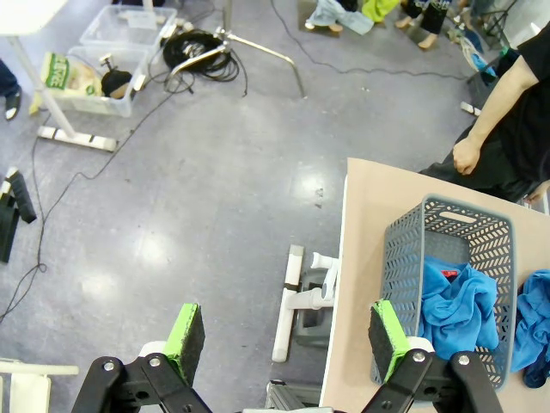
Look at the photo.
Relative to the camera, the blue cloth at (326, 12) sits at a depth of 169.3 centimetres.
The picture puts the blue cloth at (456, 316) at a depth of 37.2 centimetres.
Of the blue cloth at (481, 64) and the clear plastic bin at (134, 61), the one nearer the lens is the clear plastic bin.
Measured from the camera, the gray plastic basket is 51.7 centimetres away.
